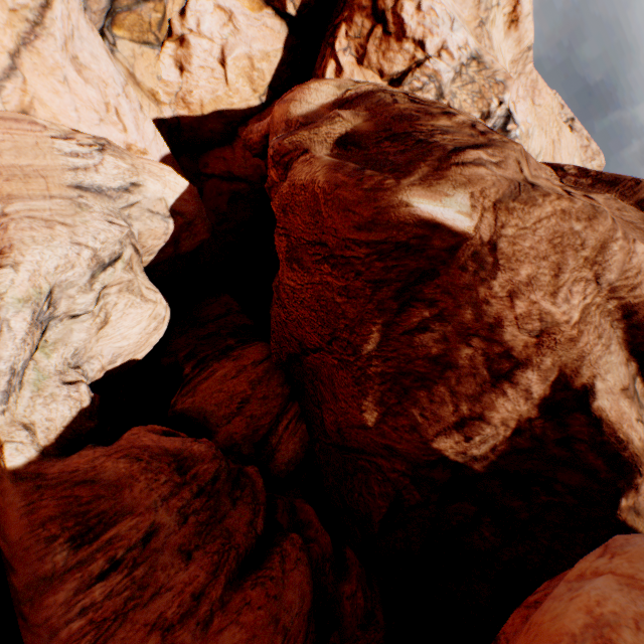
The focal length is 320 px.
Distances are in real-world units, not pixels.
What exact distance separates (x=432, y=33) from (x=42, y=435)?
94.1 feet

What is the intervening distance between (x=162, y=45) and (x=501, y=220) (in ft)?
82.4

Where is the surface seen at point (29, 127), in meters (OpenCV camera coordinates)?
(-7.94, -5.29, 8.74)

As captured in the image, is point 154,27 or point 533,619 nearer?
point 533,619

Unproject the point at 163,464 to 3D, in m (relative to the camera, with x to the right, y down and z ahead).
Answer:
(-3.38, 3.03, 6.86)

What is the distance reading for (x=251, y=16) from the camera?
21984 millimetres

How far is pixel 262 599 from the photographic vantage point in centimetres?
619

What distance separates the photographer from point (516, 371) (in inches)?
299

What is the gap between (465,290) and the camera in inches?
295

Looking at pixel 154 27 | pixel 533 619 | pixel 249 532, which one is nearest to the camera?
pixel 533 619

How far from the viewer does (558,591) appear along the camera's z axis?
505 cm

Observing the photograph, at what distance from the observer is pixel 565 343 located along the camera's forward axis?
726 cm

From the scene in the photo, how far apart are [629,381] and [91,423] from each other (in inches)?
506

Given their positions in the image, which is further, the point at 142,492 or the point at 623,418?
the point at 623,418

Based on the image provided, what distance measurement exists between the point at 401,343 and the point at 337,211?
3901mm

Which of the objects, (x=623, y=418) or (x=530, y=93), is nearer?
(x=623, y=418)

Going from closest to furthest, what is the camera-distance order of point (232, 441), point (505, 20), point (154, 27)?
point (232, 441), point (154, 27), point (505, 20)

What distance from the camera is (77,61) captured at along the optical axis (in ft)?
38.2

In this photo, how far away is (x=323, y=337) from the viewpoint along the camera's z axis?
32.4ft

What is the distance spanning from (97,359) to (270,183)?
27.4 ft

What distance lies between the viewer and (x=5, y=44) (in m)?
9.65

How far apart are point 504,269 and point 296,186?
6.47 meters

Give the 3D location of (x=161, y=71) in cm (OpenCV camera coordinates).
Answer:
(-1057, -1647, 2120)
